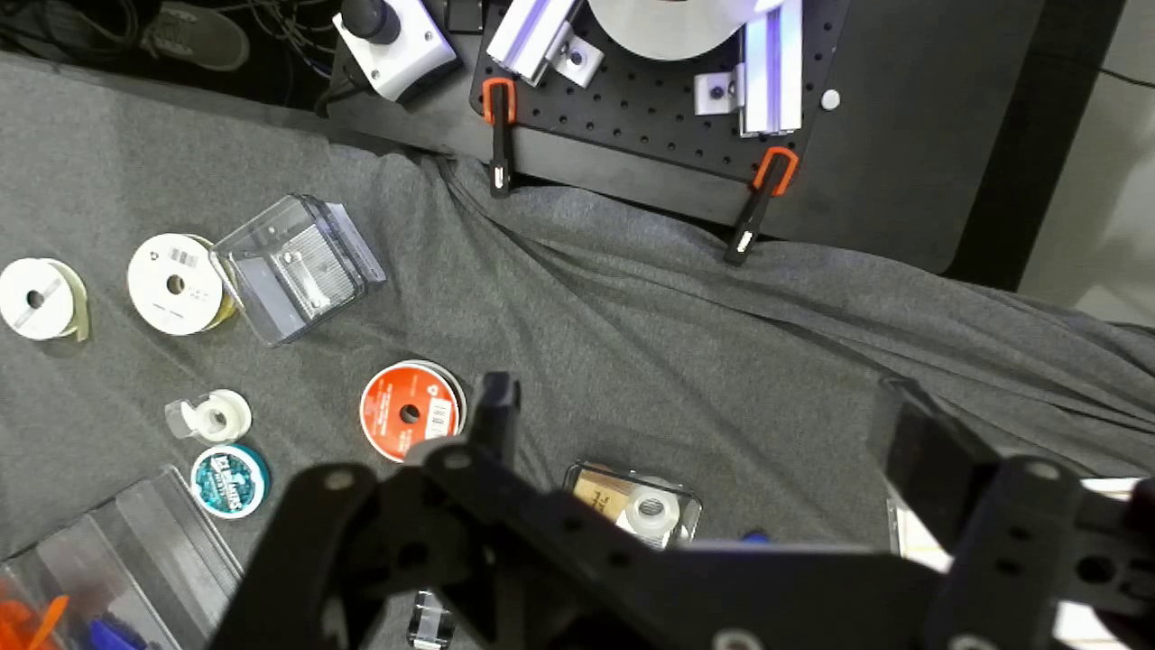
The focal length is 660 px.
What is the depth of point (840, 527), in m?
0.66
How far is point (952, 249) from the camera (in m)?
0.61
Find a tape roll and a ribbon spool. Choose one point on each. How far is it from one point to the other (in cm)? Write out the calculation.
Tape roll: at (41, 285), depth ≈ 67.9 cm
Ribbon spool: at (182, 301), depth ≈ 65.7 cm
Difference across the image ≈ 15.8 cm
Depth difference = 67.9 − 65.7 = 2.2 cm
Total distance = √(difference across the image² + depth difference²) = √(15.8² + 2.2²) = 16.0 cm
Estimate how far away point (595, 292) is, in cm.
63.9
